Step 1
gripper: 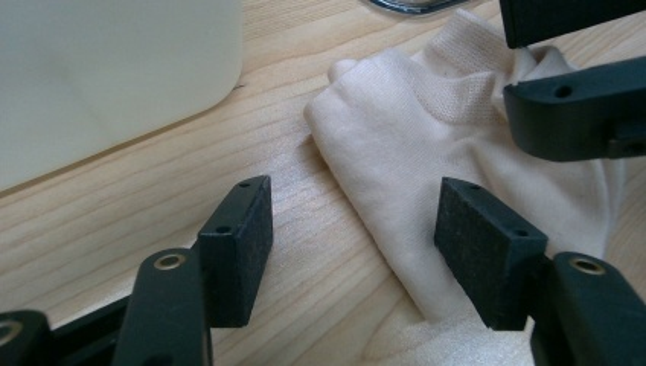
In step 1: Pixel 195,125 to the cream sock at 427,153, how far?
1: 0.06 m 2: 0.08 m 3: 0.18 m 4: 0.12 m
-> 2
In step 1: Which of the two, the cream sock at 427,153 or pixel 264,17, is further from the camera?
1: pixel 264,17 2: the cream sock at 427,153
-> 1
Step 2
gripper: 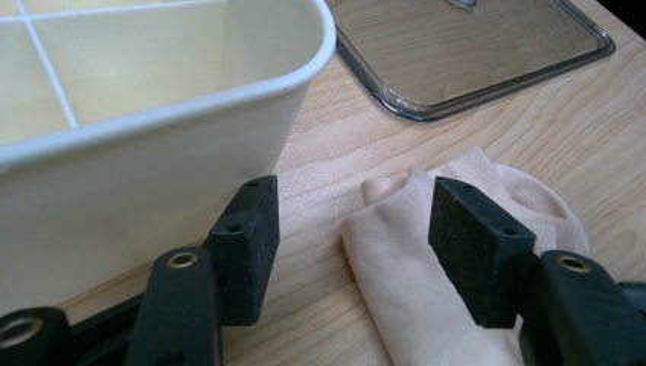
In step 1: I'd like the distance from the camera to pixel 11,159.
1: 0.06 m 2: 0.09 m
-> 2
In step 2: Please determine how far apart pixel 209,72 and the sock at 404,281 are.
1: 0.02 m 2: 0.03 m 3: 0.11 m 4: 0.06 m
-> 3
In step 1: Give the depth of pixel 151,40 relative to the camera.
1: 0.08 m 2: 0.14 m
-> 1
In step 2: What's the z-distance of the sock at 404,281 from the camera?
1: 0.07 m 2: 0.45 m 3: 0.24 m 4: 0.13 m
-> 4
